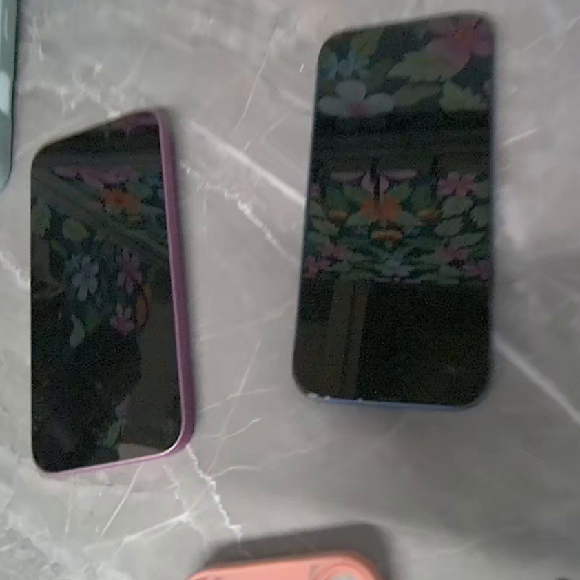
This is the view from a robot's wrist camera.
Imagine a barrier running down the right edge of the frame. Which would be nearer to it sideways, the purple-rimmed phone seen at <109, 293> or the blue-rimmed phone seen at <397, 206>?
(1) the purple-rimmed phone (2) the blue-rimmed phone
Answer: (2) the blue-rimmed phone
To line the purple-rimmed phone seen at <109, 293> up vertically with the blue-rimmed phone seen at <397, 206> in the picture, must the purple-rimmed phone seen at <109, 293> slide to the left?
(1) yes (2) no
Answer: (2) no
